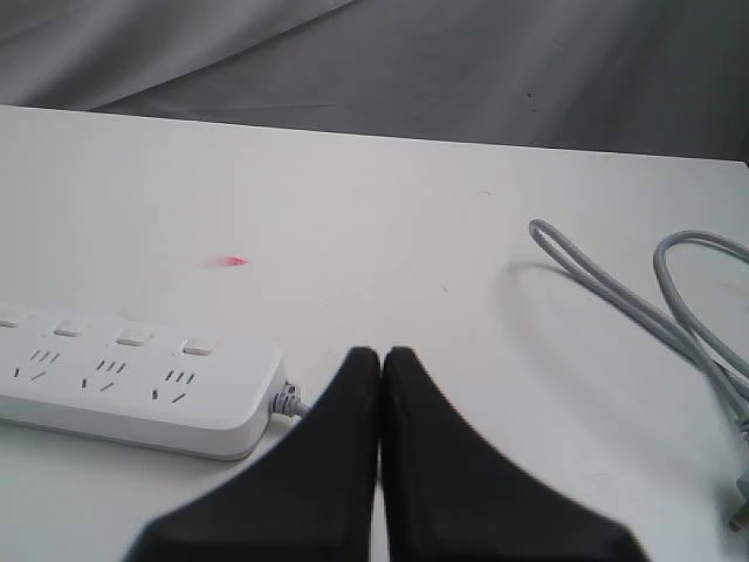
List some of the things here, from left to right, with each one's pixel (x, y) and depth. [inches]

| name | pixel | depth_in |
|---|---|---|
| white power strip | [205, 393] | 12.3 |
| gray cable | [287, 402] | 12.9 |
| gray cable | [682, 333] | 15.8 |

